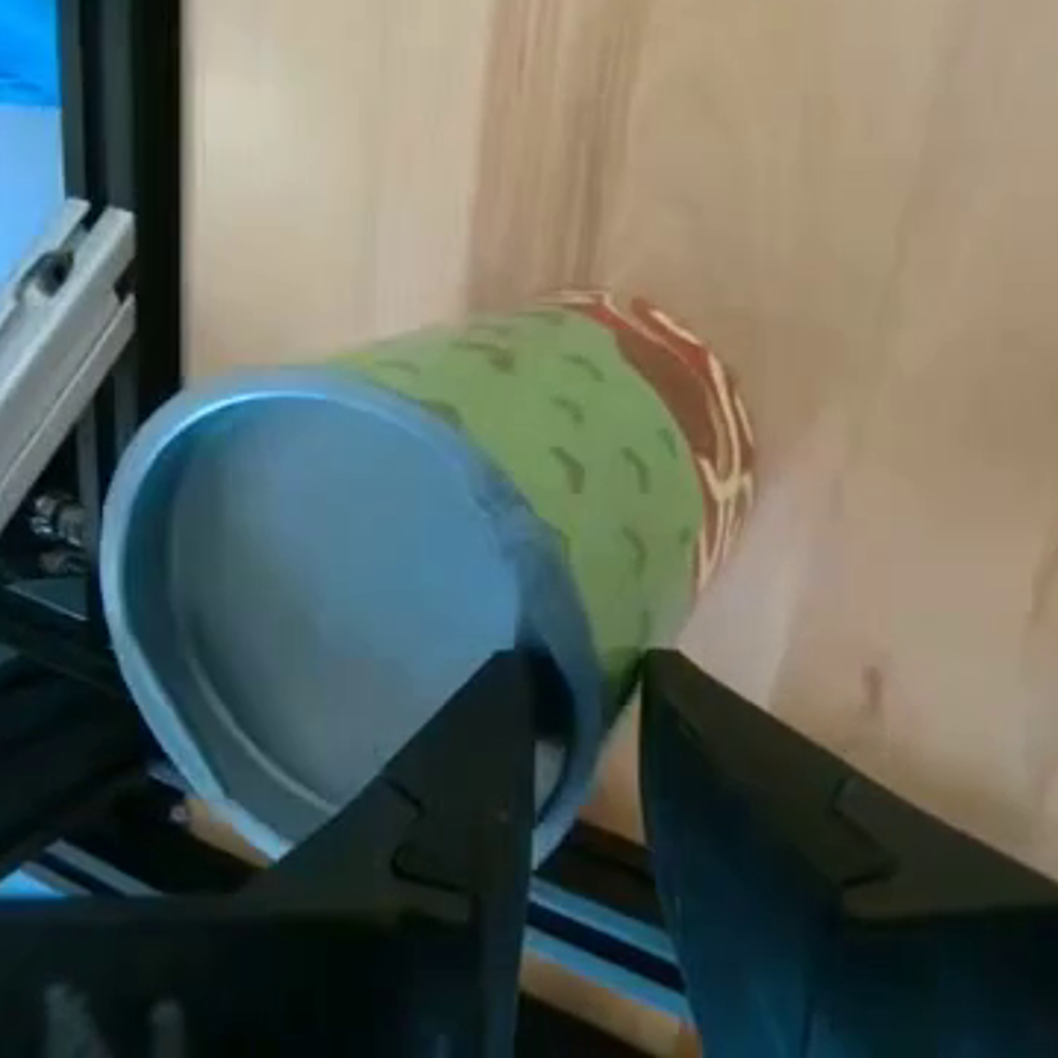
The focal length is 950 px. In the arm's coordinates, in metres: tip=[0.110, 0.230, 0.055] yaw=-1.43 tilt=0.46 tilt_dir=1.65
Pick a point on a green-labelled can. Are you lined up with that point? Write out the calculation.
Green-labelled can: at (427, 574)
Where the gripper would land: (715, 538)
Error right in the picture ≈ -0.018 m
Error up in the picture ≈ 0.013 m (measured in the arm's xy plane; from this camera angle, the point appears below the landing spot)
Picture right, in the arm's axes = (cos(yaw), sin(yaw)) = (cos(-1.43), sin(-1.43)) = (0.140, -0.990)
Picture up, in the arm's axes = (-sin(yaw), cos(yaw)) = (0.990, 0.140)
Move = error right × picture right + error up × picture up = -0.018 × (0.140, -0.990) + 0.013 × (0.990, 0.140) = (0.010, 0.020) m
Goal = tip + move = (0.110, 0.230) + (0.010, 0.020) = (0.120, 0.250) m
Distance to move = √(0.010² + 0.020²) = 0.022 m
Lined up (within 0.02 m)? 0.022 ≥ 0.02, so no
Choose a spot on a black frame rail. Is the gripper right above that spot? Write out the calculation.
Black frame rail: at (121, 221)
Where the gripper would land: (715, 538)
Error right in the picture ≈ -0.135 m
Error up in the picture ≈ 0.047 m
Picture right, in the arm's axes = (cos(yaw), sin(yaw)) = (cos(-1.43), sin(-1.43)) = (0.140, -0.990)
Picture up, in the arm's axes = (-sin(yaw), cos(yaw)) = (0.990, 0.140)
Move = error right × picture right + error up × picture up = -0.135 × (0.140, -0.990) + 0.047 × (0.990, 0.140) = (0.028, 0.140) m
Goal = tip + move = (0.110, 0.230) + (0.028, 0.140) = (0.138, 0.370) m
Distance to move = √(0.028² + 0.140²) = 0.143 m
Lined up (within 0.02 m)? 0.143 ≥ 0.02, so no
